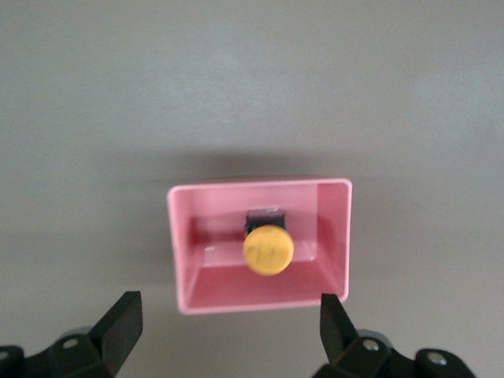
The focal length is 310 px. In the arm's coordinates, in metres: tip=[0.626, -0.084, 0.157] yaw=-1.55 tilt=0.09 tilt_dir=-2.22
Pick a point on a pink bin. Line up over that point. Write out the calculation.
Pink bin: pixel (216, 281)
Where the gripper would land: (231, 223)
Error right in the picture ≈ -0.016 m
Error up in the picture ≈ -0.051 m
Picture right, in the arm's axes = (cos(yaw), sin(yaw)) = (cos(-1.55), sin(-1.55)) = (0.021, -1.000)
Picture up, in the arm's axes = (-sin(yaw), cos(yaw)) = (1.000, 0.021)
Move = error right × picture right + error up × picture up = -0.016 × (0.021, -1.000) + (-0.051) × (1.000, 0.021) = (-0.051, 0.015) m
Target = tip + move = (0.626, -0.084) + (-0.051, 0.015) = (0.575, -0.069) m
Distance to move = √((-0.051)² + 0.015²) = 0.053 m
Lined up to begin with (within 0.02 m)? 0.053 ≥ 0.02, so no
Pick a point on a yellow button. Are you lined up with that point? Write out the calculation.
Yellow button: pixel (268, 246)
Where the gripper would land: (231, 223)
Error right in the picture ≈ 0.028 m
Error up in the picture ≈ 0.004 m
Picture right, in the arm's axes = (cos(yaw), sin(yaw)) = (cos(-1.55), sin(-1.55)) = (0.021, -1.000)
Picture up, in the arm's axes = (-sin(yaw), cos(yaw)) = (1.000, 0.021)
Move = error right × picture right + error up × picture up = 0.028 × (0.021, -1.000) + 0.004 × (1.000, 0.021) = (0.005, -0.028) m
Target = tip + move = (0.626, -0.084) + (0.005, -0.028) = (0.631, -0.112) m
Distance to move = √(0.005² + (-0.028)²) = 0.028 m
Lined up (within 0.02 m)? 0.028 ≥ 0.02, so no
